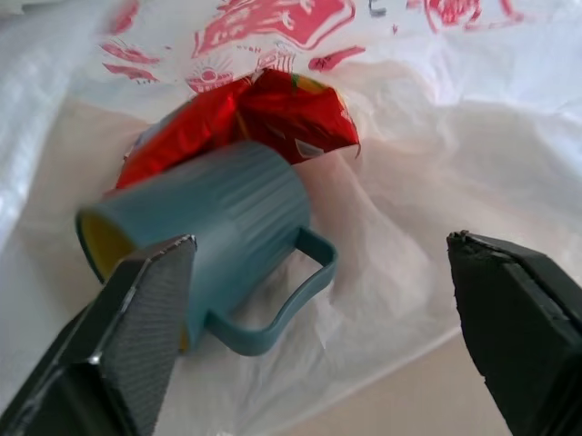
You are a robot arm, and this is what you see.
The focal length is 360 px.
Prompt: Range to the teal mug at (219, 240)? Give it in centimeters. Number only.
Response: 16.1

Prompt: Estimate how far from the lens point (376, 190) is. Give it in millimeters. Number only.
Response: 232

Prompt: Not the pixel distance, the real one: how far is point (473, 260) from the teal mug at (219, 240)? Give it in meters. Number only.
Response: 0.106

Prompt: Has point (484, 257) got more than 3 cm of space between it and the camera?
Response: Yes.

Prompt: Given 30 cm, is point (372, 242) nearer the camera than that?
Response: Yes.

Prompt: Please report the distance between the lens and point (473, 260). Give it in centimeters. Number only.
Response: 8.7

